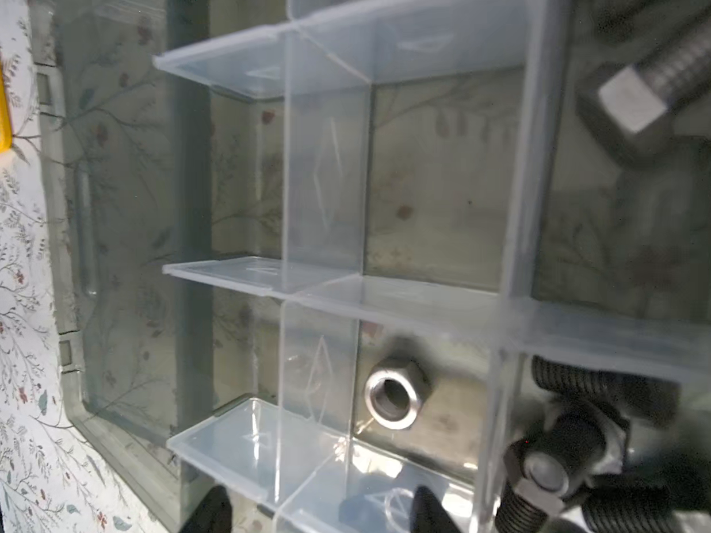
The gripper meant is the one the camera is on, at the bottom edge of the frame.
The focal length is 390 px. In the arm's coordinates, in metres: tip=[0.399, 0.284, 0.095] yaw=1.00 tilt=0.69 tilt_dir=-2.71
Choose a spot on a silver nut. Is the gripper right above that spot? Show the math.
Silver nut: at (398, 398)
Where the gripper would land: (416, 407)
Offset right in the picture ≈ -0.010 m
Offset up in the picture ≈ -0.001 m
Picture right, in the arm's axes = (cos(yaw), sin(yaw)) = (cos(1.00), sin(1.00)) = (0.540, 0.841)
Picture up, in the arm's axes = (-sin(yaw), cos(yaw)) = (-0.841, 0.540)
Move = offset right × picture right + offset up × picture up = -0.010 × (0.540, 0.841) + (-0.001) × (-0.841, 0.540) = (-0.005, -0.009) m
New position = tip + move = (0.399, 0.284) + (-0.005, -0.009) = (0.394, 0.275) m
Distance to move = √((-0.005)² + (-0.009)²) = 0.010 m
Lined up (within 0.02 m)? 0.010 < 0.02, so yes
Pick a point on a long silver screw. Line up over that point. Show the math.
Long silver screw: at (684, 64)
Where the gripper would land: (416, 407)
Offset right in the picture ≈ 0.067 m
Offset up in the picture ≈ 0.100 m
Picture right, in the arm's axes = (cos(yaw), sin(yaw)) = (cos(1.00), sin(1.00)) = (0.540, 0.841)
Picture up, in the arm's axes = (-sin(yaw), cos(yaw)) = (-0.841, 0.540)
Move = offset right × picture right + offset up × picture up = 0.067 × (0.540, 0.841) + 0.100 × (-0.841, 0.540) = (-0.048, 0.110) m
New position = tip + move = (0.399, 0.284) + (-0.048, 0.110) = (0.351, 0.394) m
Distance to move = √((-0.048)² + 0.110²) = 0.120 m
Lined up already (within 0.02 m)? 0.120 ≥ 0.02, so no
